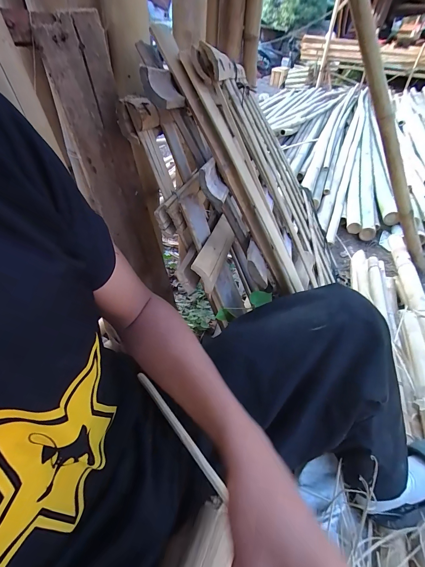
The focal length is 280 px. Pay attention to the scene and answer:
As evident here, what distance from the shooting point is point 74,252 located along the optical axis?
0.215 m

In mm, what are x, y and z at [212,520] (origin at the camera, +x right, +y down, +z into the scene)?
(0, 289, 339)

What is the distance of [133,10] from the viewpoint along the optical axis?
363 millimetres

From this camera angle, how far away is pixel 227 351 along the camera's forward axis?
0.404 metres

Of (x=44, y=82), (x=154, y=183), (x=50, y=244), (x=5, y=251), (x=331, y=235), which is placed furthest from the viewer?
(x=331, y=235)

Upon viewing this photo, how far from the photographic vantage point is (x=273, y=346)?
0.367m

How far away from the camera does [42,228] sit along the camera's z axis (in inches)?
7.43

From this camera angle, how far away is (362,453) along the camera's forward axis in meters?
0.433

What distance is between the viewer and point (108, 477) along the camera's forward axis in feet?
1.019

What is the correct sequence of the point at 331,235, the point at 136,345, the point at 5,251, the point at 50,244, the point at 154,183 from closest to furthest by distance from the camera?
the point at 5,251 < the point at 50,244 < the point at 136,345 < the point at 154,183 < the point at 331,235

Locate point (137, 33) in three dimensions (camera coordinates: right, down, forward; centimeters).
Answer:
(-10.0, -33.6, 37.4)

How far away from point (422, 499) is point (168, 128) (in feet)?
2.545

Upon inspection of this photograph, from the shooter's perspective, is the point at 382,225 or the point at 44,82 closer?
the point at 44,82

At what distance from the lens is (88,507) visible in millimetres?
293

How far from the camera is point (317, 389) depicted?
0.340m

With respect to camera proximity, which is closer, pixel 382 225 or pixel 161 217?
pixel 161 217

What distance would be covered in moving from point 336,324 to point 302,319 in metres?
0.041

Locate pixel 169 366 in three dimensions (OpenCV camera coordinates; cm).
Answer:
(-4.3, 8.4, 28.4)

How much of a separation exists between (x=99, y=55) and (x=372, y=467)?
0.729 m

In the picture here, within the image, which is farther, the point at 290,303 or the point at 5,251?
the point at 290,303

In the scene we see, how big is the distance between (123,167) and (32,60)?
16.4 cm

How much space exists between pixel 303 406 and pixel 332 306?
0.131 meters

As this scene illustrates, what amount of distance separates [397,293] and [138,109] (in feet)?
4.656
